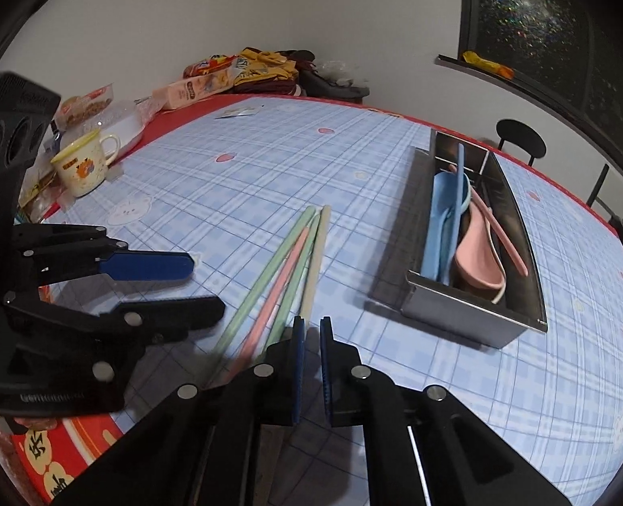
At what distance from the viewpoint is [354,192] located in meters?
0.234

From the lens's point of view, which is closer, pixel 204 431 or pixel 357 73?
pixel 204 431

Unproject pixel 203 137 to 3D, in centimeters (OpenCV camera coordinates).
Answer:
(-18.4, -19.8, 36.0)

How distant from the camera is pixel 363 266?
0.172m

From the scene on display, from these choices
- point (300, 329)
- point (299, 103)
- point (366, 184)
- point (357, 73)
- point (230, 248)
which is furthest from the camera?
point (357, 73)

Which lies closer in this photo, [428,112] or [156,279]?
[156,279]

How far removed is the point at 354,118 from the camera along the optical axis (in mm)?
412

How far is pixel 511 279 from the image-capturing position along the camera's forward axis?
13.9 cm

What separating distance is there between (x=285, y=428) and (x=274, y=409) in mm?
52

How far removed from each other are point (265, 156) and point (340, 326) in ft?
0.772

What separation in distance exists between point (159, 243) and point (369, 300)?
0.581 feet

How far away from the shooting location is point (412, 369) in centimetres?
12.0

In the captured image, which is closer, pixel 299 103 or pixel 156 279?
pixel 156 279

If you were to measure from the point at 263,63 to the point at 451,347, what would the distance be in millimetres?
1125

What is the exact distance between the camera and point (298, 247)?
183 mm

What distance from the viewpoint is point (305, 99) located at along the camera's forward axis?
52.1 centimetres

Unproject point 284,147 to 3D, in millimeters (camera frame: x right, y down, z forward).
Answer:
(-36, -140, 308)

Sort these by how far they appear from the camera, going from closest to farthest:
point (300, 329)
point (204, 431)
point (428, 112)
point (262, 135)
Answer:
point (204, 431), point (300, 329), point (262, 135), point (428, 112)

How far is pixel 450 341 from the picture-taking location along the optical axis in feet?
0.427

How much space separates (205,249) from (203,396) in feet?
0.448

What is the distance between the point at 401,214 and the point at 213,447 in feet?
0.714

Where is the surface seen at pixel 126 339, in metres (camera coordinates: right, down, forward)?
(-0.067, 0.030, 0.067)

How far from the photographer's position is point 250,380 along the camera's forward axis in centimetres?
7.2
